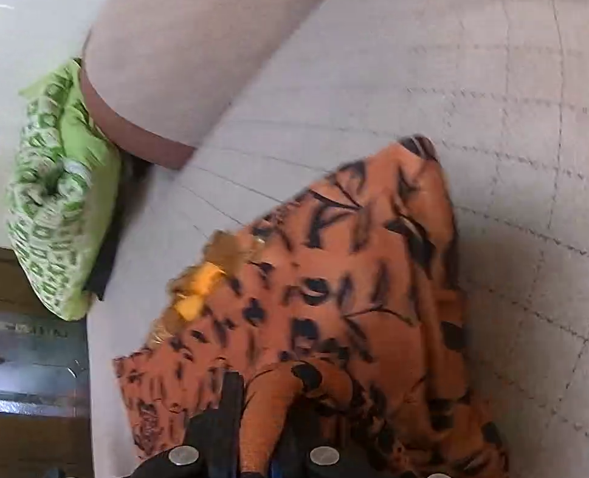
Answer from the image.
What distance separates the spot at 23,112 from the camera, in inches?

Measured from the camera, the spot at 23,112 is 28.1 in away.

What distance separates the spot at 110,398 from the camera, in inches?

Measured from the camera, the spot at 110,398 is 23.6 in away.

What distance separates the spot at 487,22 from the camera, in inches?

Measured from the camera, the spot at 487,22 is 7.2 in away.

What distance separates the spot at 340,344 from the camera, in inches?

Measured from the camera, the spot at 340,344 is 7.4 in away.

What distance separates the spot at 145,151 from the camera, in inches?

Measured from the camera, the spot at 145,151 is 21.4 in away.

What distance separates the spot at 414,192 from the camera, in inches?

Measured from the camera, the spot at 414,192 is 7.1 in away.

